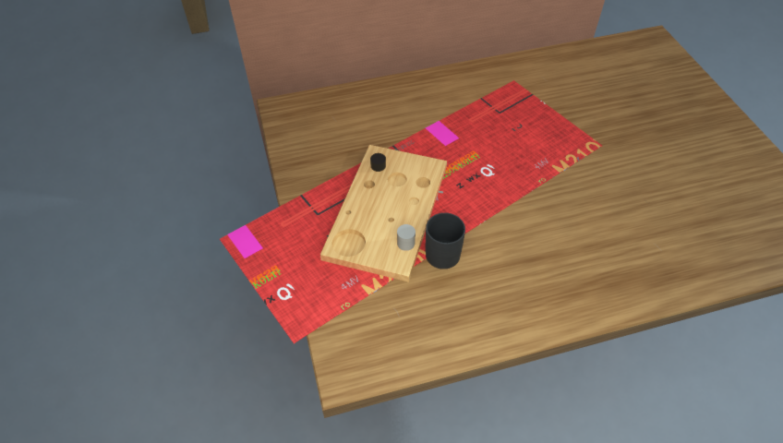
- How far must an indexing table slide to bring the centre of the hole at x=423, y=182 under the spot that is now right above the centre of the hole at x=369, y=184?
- 8.0 cm
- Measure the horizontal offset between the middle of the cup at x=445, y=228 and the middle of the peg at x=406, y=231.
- 5.2 cm
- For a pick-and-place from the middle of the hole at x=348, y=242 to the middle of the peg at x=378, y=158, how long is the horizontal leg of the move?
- 14.9 cm
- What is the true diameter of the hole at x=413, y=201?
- 1.5 cm
